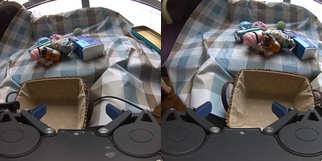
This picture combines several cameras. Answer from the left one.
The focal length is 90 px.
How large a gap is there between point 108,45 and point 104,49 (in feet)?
0.157

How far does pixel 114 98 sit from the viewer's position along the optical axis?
0.217 m

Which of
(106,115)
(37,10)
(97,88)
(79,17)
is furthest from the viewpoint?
(37,10)

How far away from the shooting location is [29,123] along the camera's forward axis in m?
0.063

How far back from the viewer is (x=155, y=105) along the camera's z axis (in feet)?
0.807

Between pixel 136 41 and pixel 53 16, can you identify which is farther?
pixel 53 16

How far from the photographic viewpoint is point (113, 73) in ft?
0.919

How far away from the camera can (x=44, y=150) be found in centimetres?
3.6

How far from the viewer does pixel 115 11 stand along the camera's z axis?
0.579 m

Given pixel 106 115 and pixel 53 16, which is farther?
pixel 53 16

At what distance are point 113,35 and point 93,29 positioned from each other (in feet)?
0.519

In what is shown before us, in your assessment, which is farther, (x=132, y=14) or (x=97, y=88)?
(x=132, y=14)

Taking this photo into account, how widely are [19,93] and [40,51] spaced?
203 mm

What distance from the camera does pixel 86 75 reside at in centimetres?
33.1

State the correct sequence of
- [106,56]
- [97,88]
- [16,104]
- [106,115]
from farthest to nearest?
1. [106,56]
2. [97,88]
3. [106,115]
4. [16,104]

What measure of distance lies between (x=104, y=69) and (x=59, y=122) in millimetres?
244

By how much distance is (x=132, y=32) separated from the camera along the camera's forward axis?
0.507 metres

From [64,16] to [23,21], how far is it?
0.360 meters

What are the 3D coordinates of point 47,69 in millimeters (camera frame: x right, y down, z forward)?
(-134, -44, 361)

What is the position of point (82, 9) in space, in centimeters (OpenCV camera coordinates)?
(2.0, -55.9, 57.9)

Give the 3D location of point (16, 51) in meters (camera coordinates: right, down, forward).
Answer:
(-0.511, -0.239, 0.591)

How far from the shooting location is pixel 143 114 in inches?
2.79

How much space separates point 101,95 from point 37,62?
0.333 m
